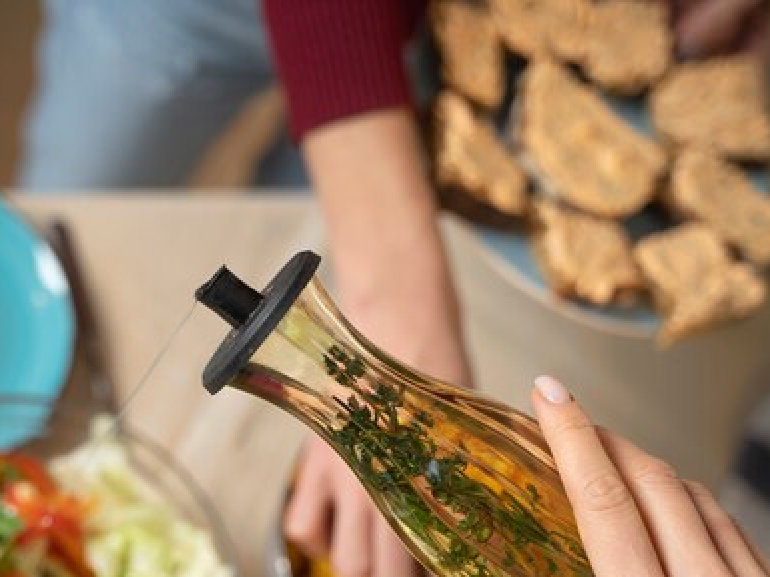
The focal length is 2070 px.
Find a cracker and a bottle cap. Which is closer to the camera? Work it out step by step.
Cracker: pixel (583, 144), depth ≈ 123.5 cm
Bottle cap: pixel (250, 312), depth ≈ 81.5 cm
Compare the depths: 81.5 < 123.5
Closer to the camera: bottle cap
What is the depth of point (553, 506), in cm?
89.2
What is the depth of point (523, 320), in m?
1.267
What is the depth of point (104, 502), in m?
1.087
